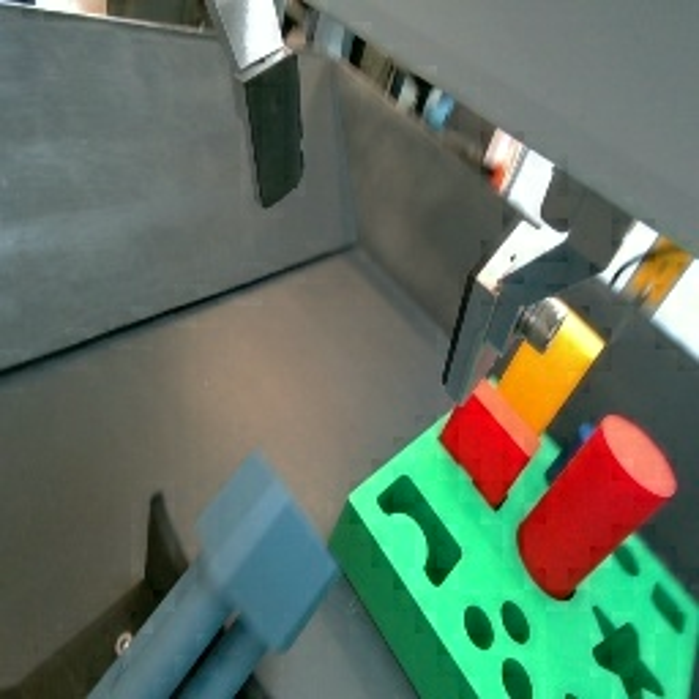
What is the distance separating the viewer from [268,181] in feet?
0.52

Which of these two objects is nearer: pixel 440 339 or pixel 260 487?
pixel 260 487

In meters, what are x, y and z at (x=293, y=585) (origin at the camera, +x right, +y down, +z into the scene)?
(-0.022, 0.079, 0.190)

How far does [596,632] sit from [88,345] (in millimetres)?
440

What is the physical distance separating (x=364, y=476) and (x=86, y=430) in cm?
22.8

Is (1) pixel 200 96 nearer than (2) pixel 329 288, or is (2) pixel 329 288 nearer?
(1) pixel 200 96

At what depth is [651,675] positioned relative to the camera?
0.31 metres

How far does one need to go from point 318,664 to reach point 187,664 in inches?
5.12

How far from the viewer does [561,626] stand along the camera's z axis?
304mm

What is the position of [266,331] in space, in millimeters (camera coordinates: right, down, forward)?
(-80, -14, 453)

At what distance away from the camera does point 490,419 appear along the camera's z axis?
1.102 ft

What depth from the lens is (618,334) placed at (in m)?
0.46

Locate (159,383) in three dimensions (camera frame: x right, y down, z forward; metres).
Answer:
(-0.157, 0.022, 0.367)

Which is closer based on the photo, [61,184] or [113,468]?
[113,468]

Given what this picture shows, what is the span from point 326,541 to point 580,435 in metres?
0.23

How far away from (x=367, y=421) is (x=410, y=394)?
0.07m

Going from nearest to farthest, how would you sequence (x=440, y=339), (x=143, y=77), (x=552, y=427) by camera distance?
(x=143, y=77) → (x=552, y=427) → (x=440, y=339)

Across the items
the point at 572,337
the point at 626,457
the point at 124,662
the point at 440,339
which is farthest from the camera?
the point at 440,339

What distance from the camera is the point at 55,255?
0.35m

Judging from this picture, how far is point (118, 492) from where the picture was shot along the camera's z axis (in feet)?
0.99

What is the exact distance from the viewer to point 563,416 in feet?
1.64

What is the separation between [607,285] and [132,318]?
491 millimetres

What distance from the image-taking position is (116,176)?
15.13 inches
